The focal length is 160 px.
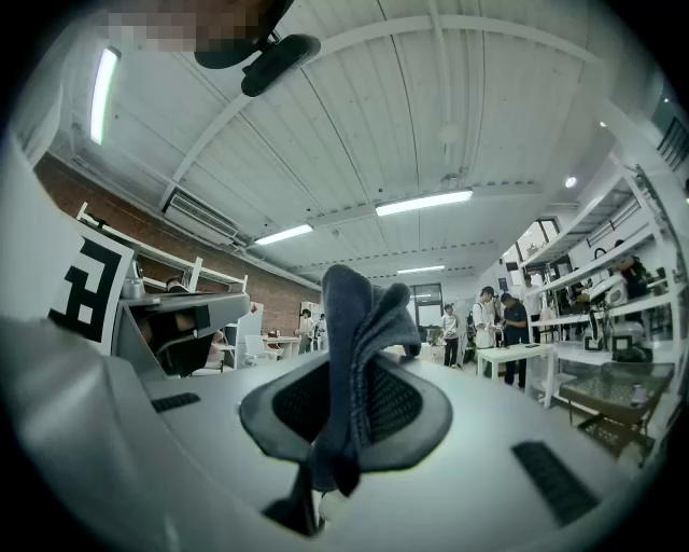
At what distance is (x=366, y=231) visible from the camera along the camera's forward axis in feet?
10.225

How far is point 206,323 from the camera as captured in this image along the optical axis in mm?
107

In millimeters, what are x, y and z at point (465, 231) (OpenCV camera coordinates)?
(2390, -810, 2867)

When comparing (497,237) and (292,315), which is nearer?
(497,237)

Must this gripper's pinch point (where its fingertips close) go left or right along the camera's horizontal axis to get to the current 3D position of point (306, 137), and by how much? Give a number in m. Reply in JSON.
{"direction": "left", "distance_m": 0.444}

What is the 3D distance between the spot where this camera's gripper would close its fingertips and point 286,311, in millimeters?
5237

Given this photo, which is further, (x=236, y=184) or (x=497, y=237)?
(x=497, y=237)

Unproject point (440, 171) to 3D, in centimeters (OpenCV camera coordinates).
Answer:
(115.0, -124.0, 169.3)

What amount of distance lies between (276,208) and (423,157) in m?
2.278

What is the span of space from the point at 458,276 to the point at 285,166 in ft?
18.732

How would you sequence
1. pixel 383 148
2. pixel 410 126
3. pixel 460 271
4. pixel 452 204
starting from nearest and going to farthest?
pixel 410 126, pixel 383 148, pixel 452 204, pixel 460 271

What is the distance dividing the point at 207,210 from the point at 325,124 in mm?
2351

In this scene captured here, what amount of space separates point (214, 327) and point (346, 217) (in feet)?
8.121

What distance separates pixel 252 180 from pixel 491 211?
3.853 meters

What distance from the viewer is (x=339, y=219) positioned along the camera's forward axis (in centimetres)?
246.8

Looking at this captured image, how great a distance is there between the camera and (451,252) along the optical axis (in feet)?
11.606

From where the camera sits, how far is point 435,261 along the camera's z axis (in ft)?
14.192

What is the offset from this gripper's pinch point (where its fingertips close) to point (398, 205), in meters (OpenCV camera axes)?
(0.611, -0.848, 1.743)

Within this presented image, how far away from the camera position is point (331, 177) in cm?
191.9

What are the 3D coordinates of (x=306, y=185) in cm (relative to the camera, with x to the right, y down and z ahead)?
(-59.3, -117.1, 205.4)

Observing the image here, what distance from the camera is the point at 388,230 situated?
10.028ft

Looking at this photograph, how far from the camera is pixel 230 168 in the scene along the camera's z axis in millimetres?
1637

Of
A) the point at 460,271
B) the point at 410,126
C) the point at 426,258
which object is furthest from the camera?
the point at 460,271

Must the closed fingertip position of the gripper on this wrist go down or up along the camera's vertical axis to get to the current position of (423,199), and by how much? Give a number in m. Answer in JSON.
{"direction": "up", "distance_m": 0.884}

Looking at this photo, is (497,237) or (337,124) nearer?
(337,124)

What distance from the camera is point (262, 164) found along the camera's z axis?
1658mm

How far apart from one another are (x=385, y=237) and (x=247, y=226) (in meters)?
2.878
